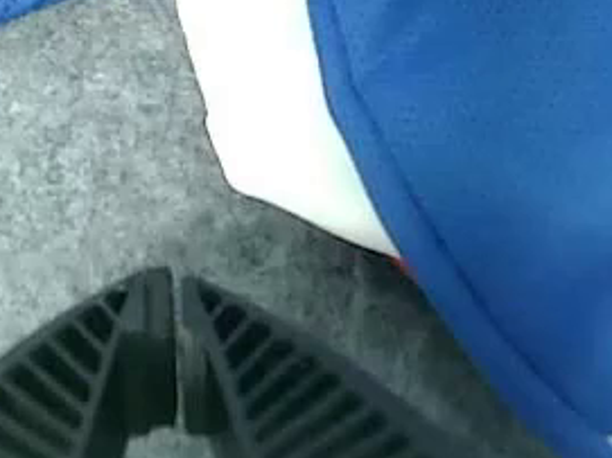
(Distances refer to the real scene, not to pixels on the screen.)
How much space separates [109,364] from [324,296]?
52 millimetres

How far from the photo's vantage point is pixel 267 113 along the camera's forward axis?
156 mm

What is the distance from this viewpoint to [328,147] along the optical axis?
15.3cm

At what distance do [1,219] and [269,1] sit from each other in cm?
5.3

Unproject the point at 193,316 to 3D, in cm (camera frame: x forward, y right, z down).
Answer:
(12.3, -1.4, 1.1)

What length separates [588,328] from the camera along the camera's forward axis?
138 millimetres

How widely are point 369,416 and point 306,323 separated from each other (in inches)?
2.12

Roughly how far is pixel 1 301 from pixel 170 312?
0.04 meters

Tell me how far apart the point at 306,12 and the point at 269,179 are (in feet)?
0.09

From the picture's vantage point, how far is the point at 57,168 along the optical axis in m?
0.15

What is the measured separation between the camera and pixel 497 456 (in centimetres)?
15.4

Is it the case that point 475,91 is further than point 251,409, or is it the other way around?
point 475,91

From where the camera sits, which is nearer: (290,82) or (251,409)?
(251,409)

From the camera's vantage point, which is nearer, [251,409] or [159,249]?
[251,409]

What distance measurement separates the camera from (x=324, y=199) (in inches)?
6.09

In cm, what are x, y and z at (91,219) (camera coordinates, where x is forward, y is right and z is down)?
(15.4, -3.3, -0.1)

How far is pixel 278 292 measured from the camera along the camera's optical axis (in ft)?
0.51

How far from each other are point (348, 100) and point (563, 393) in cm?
4.8

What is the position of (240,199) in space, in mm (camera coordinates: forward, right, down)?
(158, -10, -5)

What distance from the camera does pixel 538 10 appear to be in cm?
14.3

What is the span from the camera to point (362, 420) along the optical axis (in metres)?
0.10
